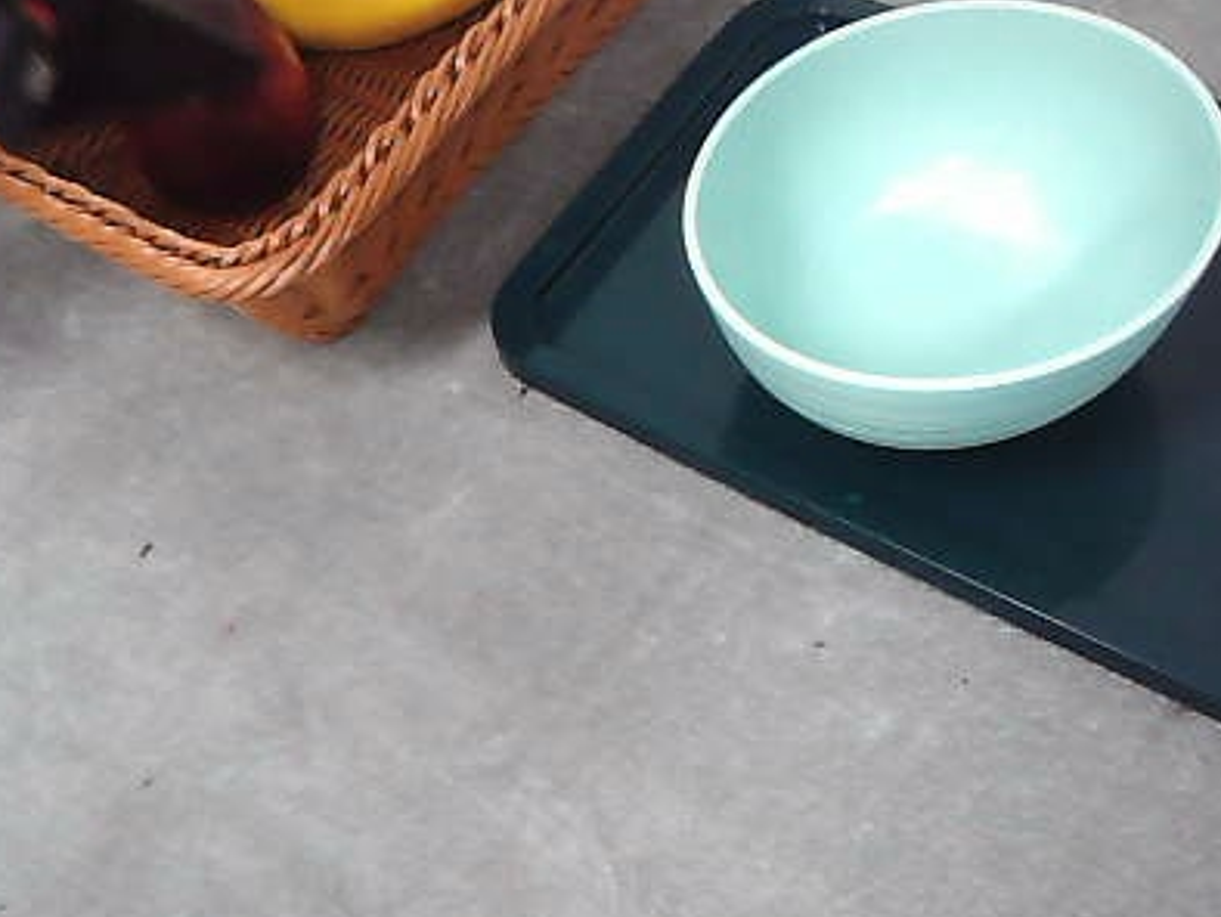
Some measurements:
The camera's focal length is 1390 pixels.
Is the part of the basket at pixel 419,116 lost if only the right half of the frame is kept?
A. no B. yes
B
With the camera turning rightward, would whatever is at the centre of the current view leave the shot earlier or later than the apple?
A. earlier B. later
B
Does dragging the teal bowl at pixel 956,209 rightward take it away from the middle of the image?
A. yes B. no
A
